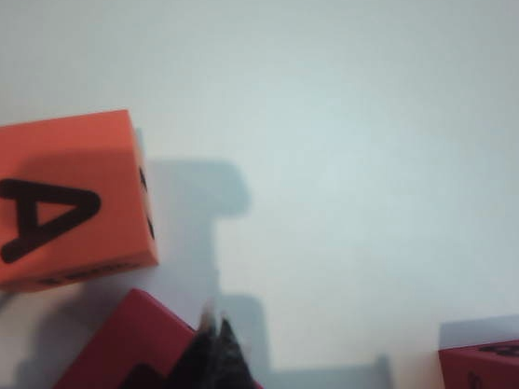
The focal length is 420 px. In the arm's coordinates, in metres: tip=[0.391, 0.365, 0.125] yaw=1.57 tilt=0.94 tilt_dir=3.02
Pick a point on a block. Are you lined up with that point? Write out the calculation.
Block: pixel (61, 215)
Spot straight below the gripper: (203, 329)
Gap right in the image ~ -0.048 m
Gap up in the image ~ 0.031 m
Image right, in the arm's axes = (cos(yaw), sin(yaw)) = (cos(1.57), sin(1.57)) = (0.001, 1.000)
Image up, in the arm's axes = (-sin(yaw), cos(yaw)) = (-1.000, 0.001)
Move = gap right * image right + gap up * image up = -0.048 * (0.001, 1.000) + 0.031 * (-1.000, 0.001) = (-0.031, -0.048) m
Target = tip + move = (0.391, 0.365) + (-0.031, -0.048) = (0.360, 0.317) m
Length of the move = sqrt((-0.031)**2 + (-0.048)**2) = 0.057 m
Lined up (within 0.02 m)? 0.057 >= 0.02, so no
